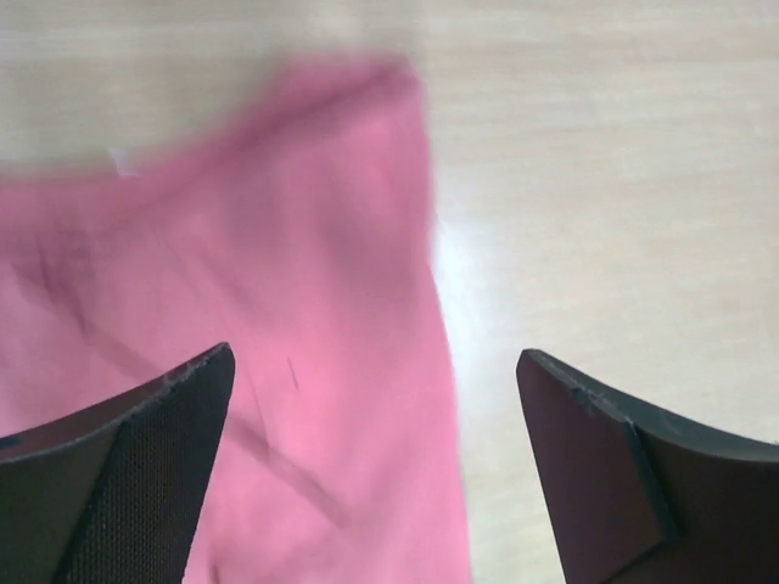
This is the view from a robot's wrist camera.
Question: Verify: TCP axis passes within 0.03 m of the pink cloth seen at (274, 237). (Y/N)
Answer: N

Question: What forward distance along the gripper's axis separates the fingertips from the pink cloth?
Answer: 0.062 m

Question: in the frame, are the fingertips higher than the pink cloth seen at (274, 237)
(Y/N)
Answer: N

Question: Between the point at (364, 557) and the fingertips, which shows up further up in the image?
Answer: the fingertips

